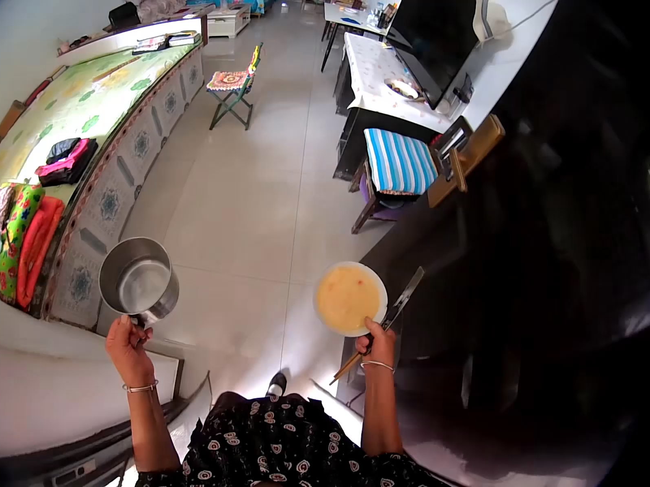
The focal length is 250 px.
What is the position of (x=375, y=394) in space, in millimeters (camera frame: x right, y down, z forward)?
(97, 270, 388)

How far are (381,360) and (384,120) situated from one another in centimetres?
161.4

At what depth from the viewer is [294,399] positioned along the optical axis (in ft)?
1.44

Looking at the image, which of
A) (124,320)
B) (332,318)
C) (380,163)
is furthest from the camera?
(380,163)

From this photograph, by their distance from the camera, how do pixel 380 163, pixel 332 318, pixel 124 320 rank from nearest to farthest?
pixel 124 320
pixel 332 318
pixel 380 163

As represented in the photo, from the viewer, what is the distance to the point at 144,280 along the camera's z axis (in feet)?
1.22

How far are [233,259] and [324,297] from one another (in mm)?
1019

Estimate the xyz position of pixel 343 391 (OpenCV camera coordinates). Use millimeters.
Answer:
(110, 766, 1138)

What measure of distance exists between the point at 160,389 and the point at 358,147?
5.990ft

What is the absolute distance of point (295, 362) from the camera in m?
1.28

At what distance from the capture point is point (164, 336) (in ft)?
3.72

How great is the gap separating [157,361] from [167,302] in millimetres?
902

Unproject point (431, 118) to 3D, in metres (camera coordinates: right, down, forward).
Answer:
(0.628, -0.710, 1.224)

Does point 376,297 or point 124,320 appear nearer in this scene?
point 124,320

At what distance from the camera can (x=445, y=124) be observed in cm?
124.3

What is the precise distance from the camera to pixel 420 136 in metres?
2.12

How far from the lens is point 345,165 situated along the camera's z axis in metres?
1.75

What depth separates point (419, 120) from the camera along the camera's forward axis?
1222 mm

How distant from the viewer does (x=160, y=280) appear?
385 mm

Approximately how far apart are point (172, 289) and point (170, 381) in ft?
3.02

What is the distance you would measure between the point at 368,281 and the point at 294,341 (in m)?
0.98

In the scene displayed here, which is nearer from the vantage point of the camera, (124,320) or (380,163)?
(124,320)
